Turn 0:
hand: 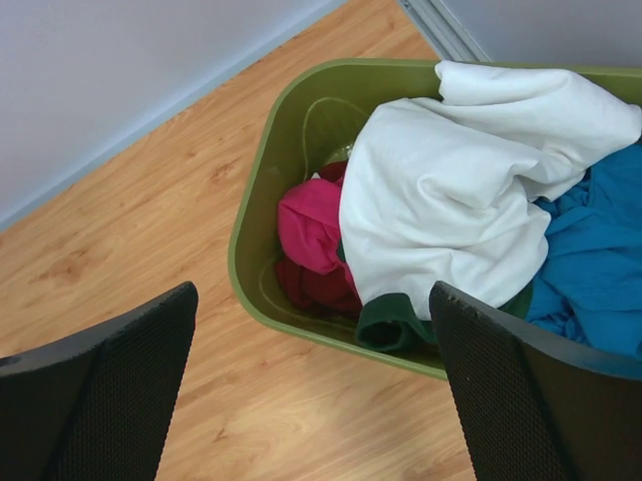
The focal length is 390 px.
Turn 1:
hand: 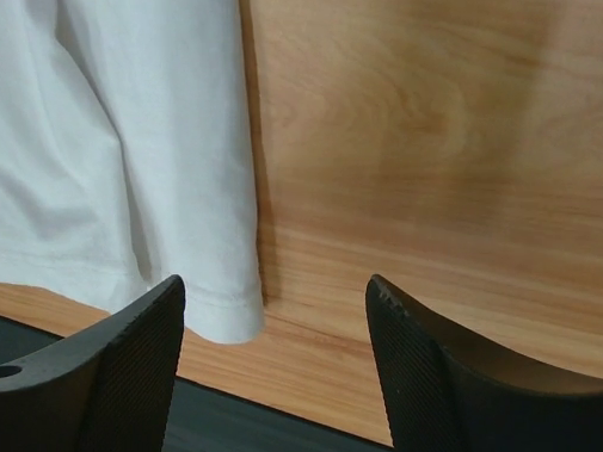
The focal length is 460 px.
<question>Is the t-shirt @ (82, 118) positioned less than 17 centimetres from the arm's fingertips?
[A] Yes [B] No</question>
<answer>A</answer>
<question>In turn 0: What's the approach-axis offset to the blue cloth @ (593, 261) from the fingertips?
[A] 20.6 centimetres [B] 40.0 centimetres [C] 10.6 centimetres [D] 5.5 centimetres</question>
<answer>C</answer>
